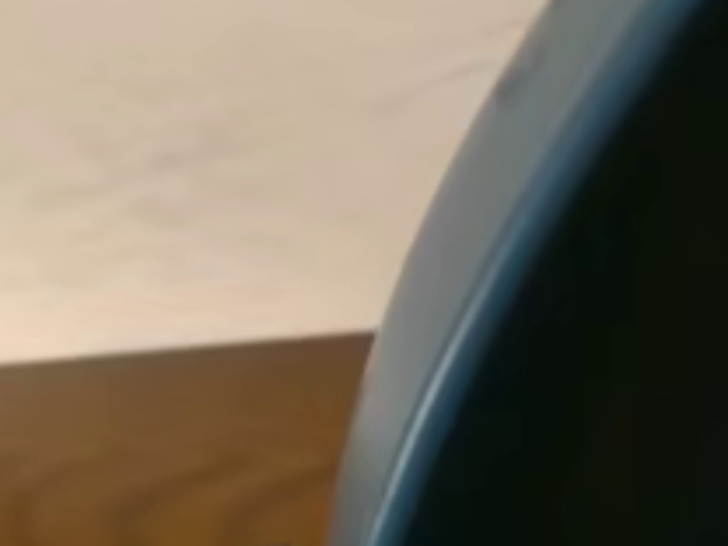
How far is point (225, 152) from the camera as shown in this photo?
45.2cm

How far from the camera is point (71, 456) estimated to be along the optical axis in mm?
682

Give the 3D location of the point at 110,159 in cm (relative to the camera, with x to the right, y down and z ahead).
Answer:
(-11.1, -5.0, 48.9)

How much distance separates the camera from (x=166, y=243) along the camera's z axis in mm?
547

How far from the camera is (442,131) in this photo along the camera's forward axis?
39.4 cm

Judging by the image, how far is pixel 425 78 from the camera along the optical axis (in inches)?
14.62

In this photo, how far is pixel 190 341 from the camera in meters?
0.654

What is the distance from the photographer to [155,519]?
0.592 metres

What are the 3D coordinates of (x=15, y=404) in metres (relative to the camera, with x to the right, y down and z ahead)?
(-0.239, 0.090, 0.769)

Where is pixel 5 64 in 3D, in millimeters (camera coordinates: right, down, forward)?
(-145, -84, 448)

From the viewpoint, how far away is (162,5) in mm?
381

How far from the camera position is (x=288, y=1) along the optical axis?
359mm
